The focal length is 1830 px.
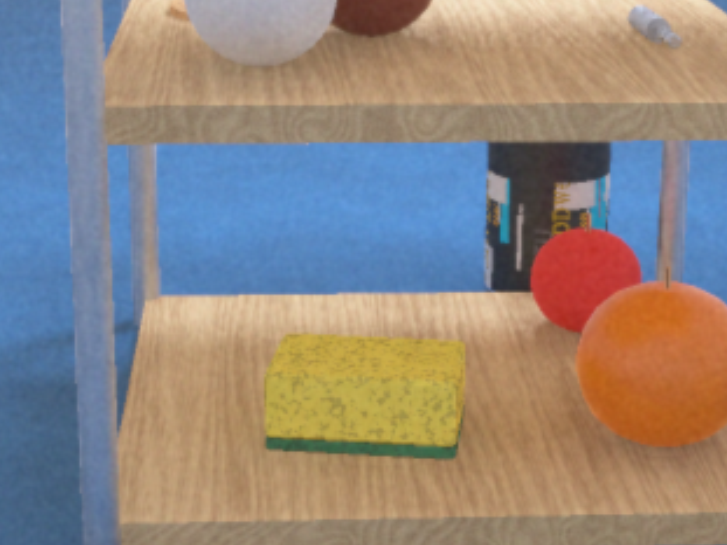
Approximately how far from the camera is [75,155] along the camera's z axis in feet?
2.362

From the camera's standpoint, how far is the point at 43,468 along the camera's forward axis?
86.9 centimetres

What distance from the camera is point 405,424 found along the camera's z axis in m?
0.838

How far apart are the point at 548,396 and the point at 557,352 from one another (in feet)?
0.211

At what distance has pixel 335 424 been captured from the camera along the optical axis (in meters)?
0.842

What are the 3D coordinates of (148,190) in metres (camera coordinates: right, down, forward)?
(-0.122, -0.046, 1.034)

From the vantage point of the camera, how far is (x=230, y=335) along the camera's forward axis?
999mm

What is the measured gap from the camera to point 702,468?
32.82 inches

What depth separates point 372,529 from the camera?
0.785 metres

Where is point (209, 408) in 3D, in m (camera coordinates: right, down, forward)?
(-0.076, 0.067, 0.900)

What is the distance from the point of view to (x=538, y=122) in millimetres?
733

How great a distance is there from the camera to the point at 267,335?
3.278 feet

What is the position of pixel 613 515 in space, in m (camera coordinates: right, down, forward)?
(0.108, 0.105, 0.788)
